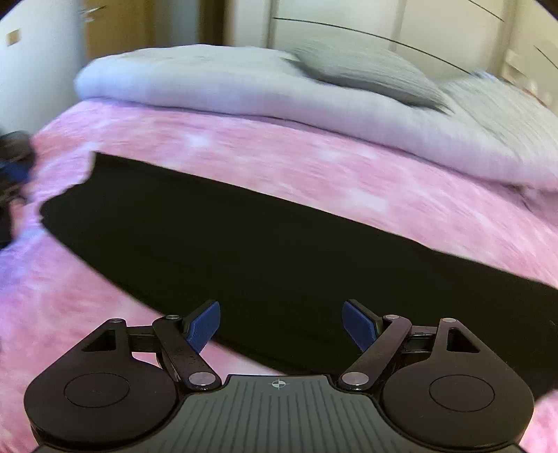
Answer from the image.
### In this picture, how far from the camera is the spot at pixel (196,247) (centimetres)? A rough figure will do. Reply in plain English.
Depth: 30 centimetres.

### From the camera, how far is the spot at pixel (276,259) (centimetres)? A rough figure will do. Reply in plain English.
Somewhere near 29 centimetres.

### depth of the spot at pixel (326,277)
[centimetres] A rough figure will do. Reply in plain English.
About 28 centimetres.

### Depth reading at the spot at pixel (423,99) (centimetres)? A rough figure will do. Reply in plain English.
Its depth is about 51 centimetres.

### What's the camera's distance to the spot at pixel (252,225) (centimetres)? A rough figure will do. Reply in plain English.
33 centimetres, roughly.

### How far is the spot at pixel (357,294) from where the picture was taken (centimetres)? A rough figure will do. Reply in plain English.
Close to 27 centimetres.

